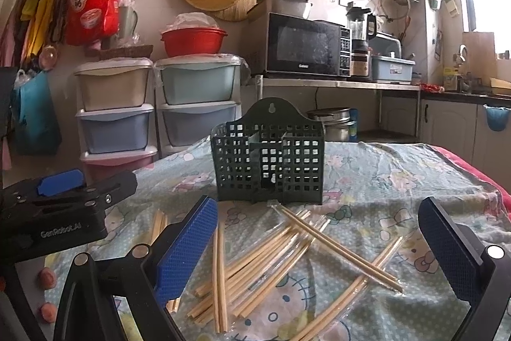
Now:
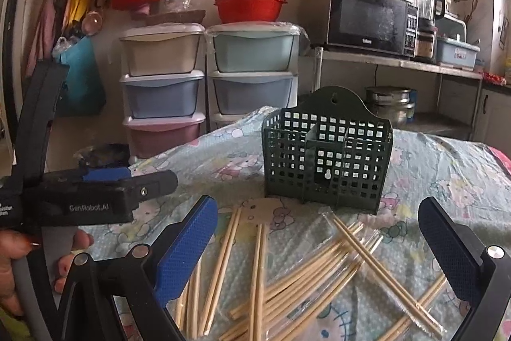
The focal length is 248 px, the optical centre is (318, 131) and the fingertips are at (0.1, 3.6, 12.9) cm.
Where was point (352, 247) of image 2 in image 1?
[302, 229]
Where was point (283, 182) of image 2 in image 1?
[233, 187]
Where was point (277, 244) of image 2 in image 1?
[233, 235]
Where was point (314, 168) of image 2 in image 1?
[260, 168]
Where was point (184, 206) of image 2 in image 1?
[146, 212]
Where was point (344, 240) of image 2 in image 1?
[294, 224]
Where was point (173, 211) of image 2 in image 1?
[136, 218]
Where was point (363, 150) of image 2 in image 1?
[300, 146]
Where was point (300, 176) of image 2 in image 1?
[248, 179]
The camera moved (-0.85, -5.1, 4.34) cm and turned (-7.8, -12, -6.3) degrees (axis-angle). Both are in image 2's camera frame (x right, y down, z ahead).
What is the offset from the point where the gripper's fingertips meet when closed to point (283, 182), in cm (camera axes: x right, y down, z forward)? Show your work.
In image 1: (233, 187)
Lens distortion: small
With the camera's turn undone = (233, 187) rotated by (7.8, 12, 6.3) degrees = (286, 144)
Parallax in y = 144 - 182 = -38 px
Pixels from centre = 144 - 131 = 13 px
Depth = (focal length · move down - pixels from centre · move ahead) / parallax = (248 · (-5.1) - 13 · 4.34) / (-38) = (-1264.8 - 56.42) / (-38) = -1321.22 / (-38) = 34.8 cm
Right of the camera ≈ -5.0 cm
Down from the camera ≈ 7.3 cm
From the fingertips = (right, down, depth) - fingertips = (-5.0, 7.3, 34.8) - (0.1, 3.6, 12.9) = (-5.1, 3.7, 21.9) cm
Is that point where the fingertips would close? no
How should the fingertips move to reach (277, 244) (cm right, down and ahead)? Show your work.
In image 1: (233, 235)
Lens distortion: large, but it has little effect on this depth
With the camera's turn undone = (233, 235) rotated by (7.8, 12, 6.3) degrees = (282, 187)
Parallax in y = 187 - 244 = -57 px
Pixels from centre = 187 - 131 = 56 px
Depth = (focal length · move down - pixels from centre · move ahead) / parallax = (248 · (-5.1) - 56 · 4.34) / (-57) = (-1264.8 - 243.04) / (-57) = -1507.84 / (-57) = 26.5 cm
Right of the camera ≈ -4.7 cm
Down from the camera ≈ 13.3 cm
From the fingertips = (right, down, depth) - fingertips = (-4.7, 13.3, 26.5) - (0.1, 3.6, 12.9) = (-4.8, 9.7, 13.6) cm
Is that point where the fingertips would close? no
